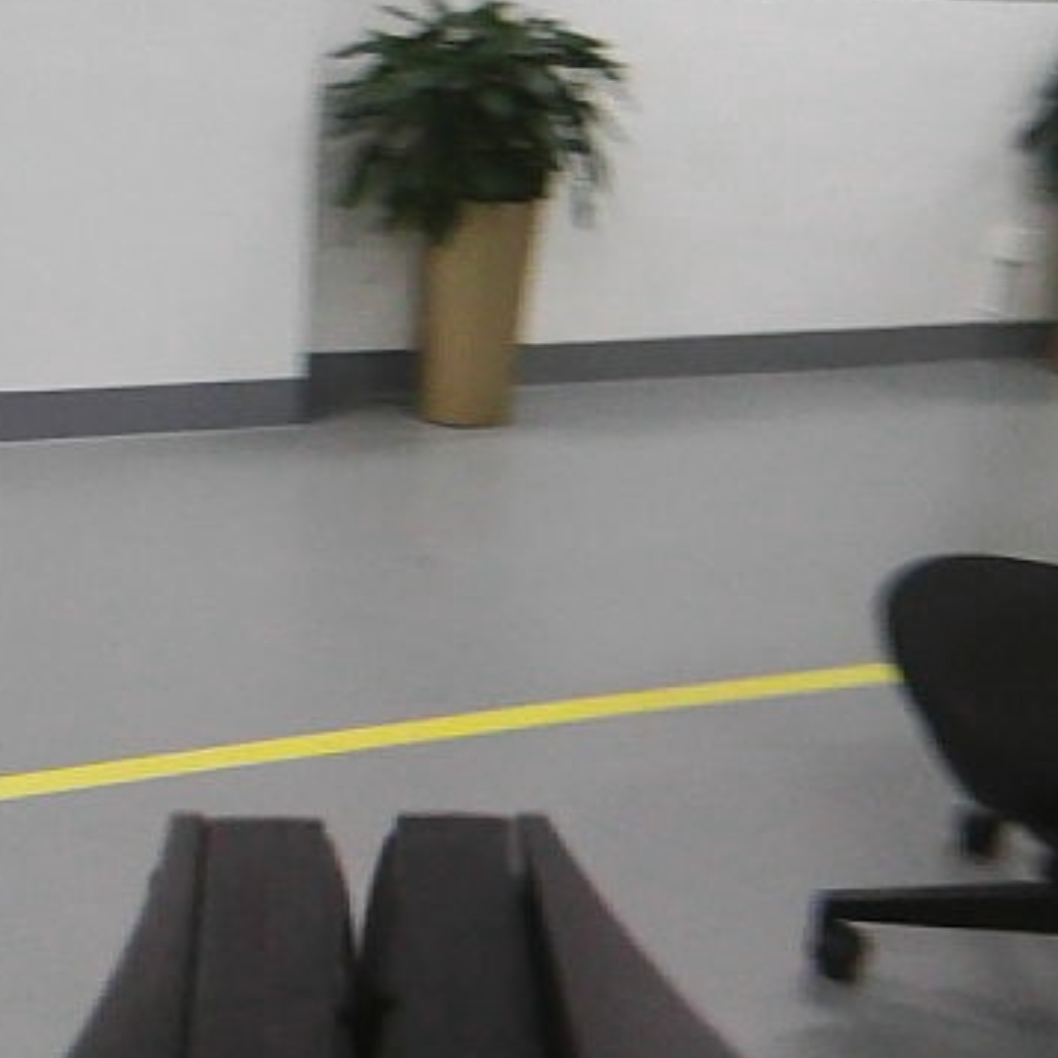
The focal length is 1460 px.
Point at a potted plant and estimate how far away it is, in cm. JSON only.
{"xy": [466, 111], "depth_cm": 319.3}
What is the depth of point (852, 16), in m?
3.827
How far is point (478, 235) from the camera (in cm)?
339.0
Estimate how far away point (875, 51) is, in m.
3.884
